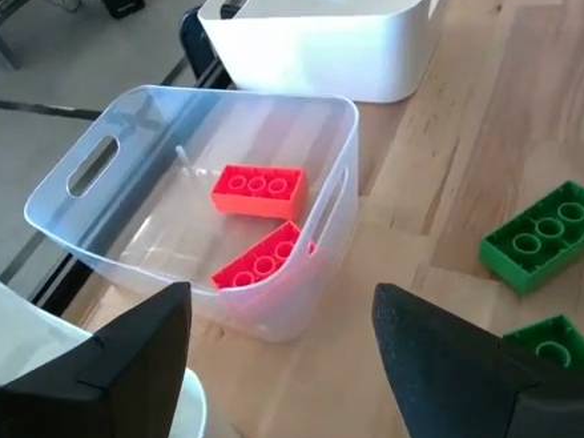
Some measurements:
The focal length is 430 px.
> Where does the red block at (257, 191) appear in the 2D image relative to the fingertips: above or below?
above
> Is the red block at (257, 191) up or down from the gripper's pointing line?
down
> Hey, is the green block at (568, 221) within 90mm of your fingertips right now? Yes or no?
no
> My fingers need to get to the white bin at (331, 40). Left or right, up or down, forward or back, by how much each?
right: 51mm, up: 80mm, forward: 263mm
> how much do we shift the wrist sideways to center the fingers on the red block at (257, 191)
left: 6mm
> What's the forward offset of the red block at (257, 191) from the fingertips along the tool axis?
202mm
